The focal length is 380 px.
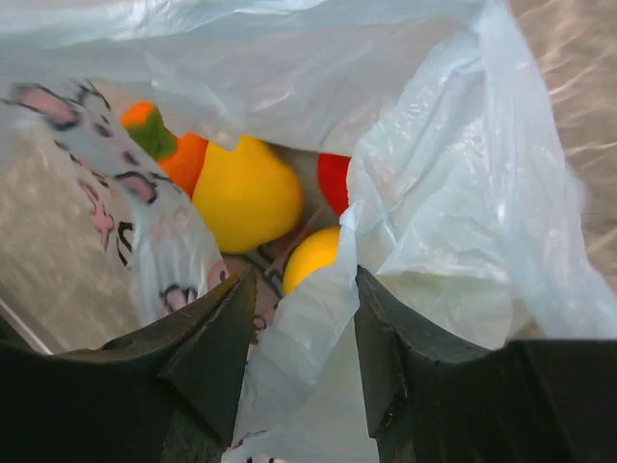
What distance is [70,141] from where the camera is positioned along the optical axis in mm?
132

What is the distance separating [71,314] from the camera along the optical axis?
335 millimetres

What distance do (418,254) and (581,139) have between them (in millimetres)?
162

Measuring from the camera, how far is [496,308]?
0.717 feet

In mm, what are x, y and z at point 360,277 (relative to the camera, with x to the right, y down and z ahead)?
(15, 17, 133)

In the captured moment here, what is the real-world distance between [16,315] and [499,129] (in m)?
0.426

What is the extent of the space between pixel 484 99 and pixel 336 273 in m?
0.131

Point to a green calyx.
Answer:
(152, 134)

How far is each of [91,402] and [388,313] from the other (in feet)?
0.220

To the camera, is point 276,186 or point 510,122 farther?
point 276,186

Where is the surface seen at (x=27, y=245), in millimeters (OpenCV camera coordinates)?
(-275, 15, 356)

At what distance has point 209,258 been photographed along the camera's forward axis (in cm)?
17.3

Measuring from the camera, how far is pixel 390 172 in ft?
0.615

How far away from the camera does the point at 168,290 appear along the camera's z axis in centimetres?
15.9

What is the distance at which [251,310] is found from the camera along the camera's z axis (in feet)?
0.456

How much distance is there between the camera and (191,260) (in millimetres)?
165

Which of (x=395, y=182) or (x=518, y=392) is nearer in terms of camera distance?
(x=518, y=392)

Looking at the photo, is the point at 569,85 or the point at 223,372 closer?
the point at 223,372
